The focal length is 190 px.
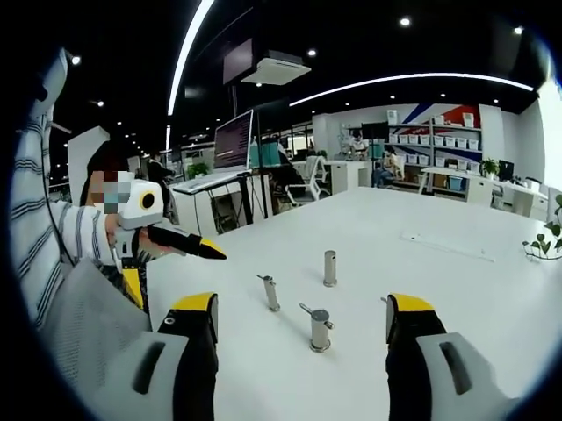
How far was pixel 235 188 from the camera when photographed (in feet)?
6.378

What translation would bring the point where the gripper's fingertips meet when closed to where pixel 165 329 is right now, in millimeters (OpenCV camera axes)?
(-86, 12, -46)

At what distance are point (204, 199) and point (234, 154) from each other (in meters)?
1.212

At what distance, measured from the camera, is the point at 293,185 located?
2.196m

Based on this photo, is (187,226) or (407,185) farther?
(407,185)

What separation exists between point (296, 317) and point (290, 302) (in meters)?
0.035

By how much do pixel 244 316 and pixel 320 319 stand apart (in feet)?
0.465

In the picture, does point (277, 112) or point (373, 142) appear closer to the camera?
point (277, 112)

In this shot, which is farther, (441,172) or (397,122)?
(397,122)

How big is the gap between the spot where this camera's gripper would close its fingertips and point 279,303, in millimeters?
174

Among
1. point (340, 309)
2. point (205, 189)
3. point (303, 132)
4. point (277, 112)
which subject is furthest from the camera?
point (303, 132)

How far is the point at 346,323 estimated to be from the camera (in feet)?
0.728

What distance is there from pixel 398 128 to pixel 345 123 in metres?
1.820

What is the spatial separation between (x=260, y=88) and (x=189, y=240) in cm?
458.5

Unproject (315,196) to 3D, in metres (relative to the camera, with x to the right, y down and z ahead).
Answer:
(0.269, -0.224, 2.303)

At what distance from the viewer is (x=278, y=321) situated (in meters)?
0.239

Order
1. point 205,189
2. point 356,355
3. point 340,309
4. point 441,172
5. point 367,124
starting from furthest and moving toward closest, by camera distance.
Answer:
point 367,124
point 441,172
point 205,189
point 340,309
point 356,355

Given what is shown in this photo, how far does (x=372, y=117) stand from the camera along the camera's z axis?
4.779m

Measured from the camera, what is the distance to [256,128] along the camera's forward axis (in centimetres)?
176.7

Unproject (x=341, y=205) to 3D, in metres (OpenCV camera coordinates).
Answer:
(0.196, -0.035, 0.759)

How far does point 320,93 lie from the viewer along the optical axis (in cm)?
398.4

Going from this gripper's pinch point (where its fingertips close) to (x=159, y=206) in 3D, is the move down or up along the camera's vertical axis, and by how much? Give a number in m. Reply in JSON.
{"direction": "up", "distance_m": 0.073}

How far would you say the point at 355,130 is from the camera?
205.10 inches

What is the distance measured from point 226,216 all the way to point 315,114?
16.286 ft

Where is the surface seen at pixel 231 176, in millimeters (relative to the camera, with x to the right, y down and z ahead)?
(-221, -131, 619)

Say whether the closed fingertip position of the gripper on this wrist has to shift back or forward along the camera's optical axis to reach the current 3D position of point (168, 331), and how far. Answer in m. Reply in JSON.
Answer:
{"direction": "back", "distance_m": 0.047}

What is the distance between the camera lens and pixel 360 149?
13.844 feet
